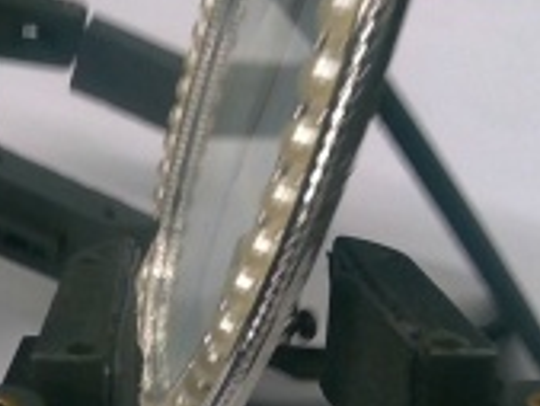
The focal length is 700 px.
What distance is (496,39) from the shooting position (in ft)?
1.156

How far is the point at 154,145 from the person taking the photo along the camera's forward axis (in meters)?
0.296

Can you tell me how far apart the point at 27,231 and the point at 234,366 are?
0.263 feet

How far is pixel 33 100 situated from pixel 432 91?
0.608ft

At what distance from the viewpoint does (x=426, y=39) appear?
14.04 inches

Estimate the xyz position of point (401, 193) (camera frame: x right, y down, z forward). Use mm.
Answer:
(46, -3, 263)

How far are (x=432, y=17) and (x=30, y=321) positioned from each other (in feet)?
0.855

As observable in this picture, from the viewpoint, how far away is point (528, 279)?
228mm

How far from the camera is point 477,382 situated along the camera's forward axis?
7.4 cm

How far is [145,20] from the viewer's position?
1.305 ft

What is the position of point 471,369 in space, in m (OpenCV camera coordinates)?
(0.020, 0.017, 0.073)

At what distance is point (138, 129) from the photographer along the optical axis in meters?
0.307

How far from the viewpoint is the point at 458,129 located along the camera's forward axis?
29.4cm

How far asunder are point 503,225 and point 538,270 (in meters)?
0.022

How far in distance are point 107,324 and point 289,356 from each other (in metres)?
0.127

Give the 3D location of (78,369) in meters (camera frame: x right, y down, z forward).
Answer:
(-0.020, 0.017, 0.068)

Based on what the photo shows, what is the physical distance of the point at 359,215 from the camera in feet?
0.830

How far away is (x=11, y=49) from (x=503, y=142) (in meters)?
0.188
